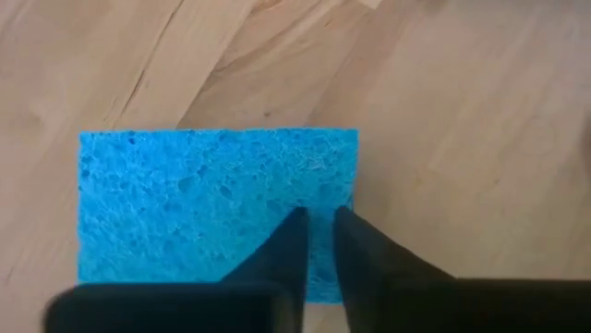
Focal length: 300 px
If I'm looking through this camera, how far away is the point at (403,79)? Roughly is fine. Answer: 12cm or so.
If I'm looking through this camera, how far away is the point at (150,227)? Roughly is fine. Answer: 11cm or so.
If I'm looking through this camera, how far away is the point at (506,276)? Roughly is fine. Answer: 11cm or so.
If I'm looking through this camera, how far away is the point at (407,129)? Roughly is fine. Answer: 12cm or so.
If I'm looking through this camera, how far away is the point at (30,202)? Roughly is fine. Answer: 13cm or so.
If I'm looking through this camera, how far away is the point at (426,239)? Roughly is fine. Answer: 11cm or so.
